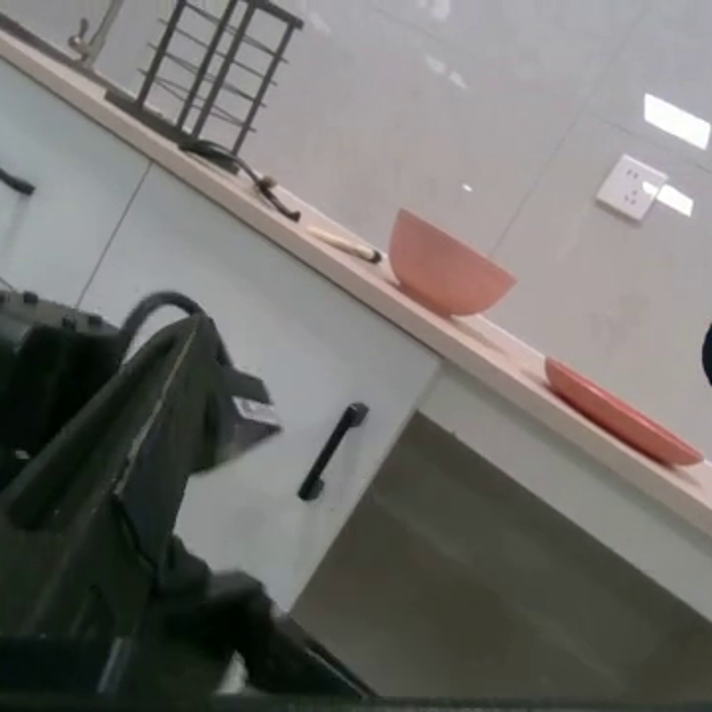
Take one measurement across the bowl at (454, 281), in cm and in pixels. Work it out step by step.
True size ≈ 12.3 cm
Edges: (389, 242), (493, 304)
Size in pixels = √((493 - 389)² + (304 - 242)²) = 121 px
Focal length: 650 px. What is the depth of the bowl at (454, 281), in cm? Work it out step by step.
Depth = focal length · true size / size in pixels = 650 · 12.3 / 121 = 66.1 cm
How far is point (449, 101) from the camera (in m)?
1.19
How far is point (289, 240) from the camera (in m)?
0.61
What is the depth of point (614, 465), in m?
0.50
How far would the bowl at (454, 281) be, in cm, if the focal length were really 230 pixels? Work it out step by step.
Depth = focal length · true size / size in pixels = 230 · 12.3 / 121 = 23.4 cm
